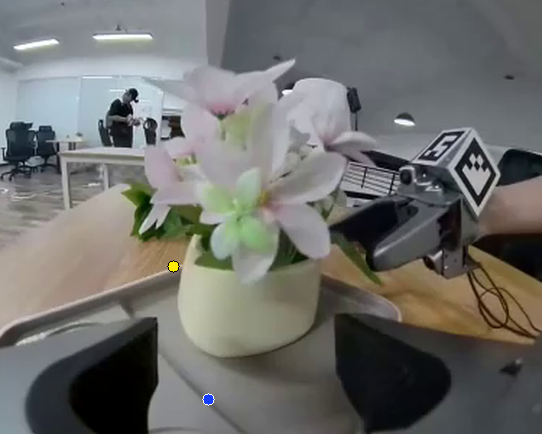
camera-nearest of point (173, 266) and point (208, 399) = point (208, 399)
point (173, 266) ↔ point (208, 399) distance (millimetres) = 197
